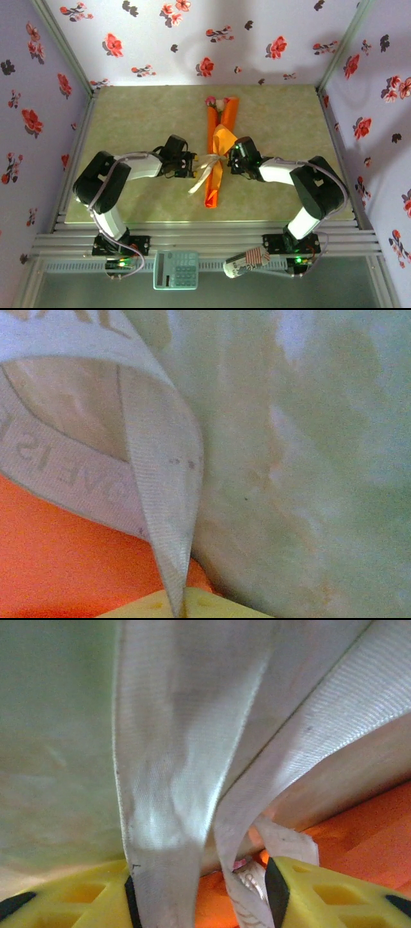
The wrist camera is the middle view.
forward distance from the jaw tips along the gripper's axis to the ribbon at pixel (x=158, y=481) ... 7 mm
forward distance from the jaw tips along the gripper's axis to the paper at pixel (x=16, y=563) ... 17 mm
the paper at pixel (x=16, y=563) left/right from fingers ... Left: 61 mm
